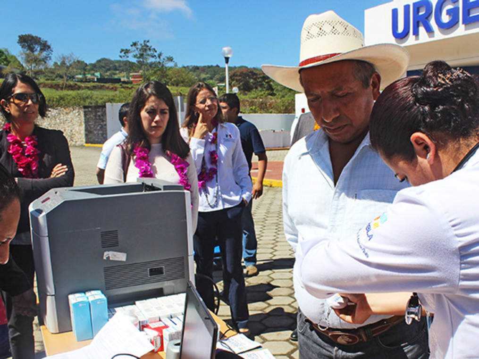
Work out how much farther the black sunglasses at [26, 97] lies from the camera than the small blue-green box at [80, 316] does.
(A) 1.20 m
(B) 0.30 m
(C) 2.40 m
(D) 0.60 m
(D)
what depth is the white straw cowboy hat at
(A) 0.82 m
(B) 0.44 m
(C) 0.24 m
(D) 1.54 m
(D)
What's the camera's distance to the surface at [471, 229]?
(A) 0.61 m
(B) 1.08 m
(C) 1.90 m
(B)
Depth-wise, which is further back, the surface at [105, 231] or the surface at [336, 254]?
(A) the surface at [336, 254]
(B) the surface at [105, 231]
(B)
